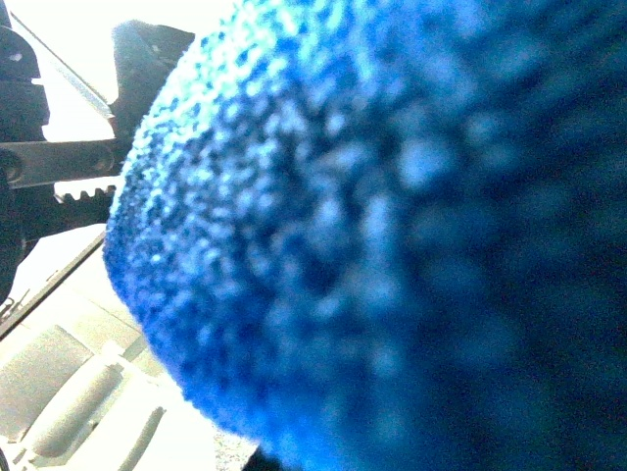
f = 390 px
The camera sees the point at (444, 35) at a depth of 3 in.
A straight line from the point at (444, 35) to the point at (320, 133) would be 1 in long.
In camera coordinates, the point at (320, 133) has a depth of 3 in.
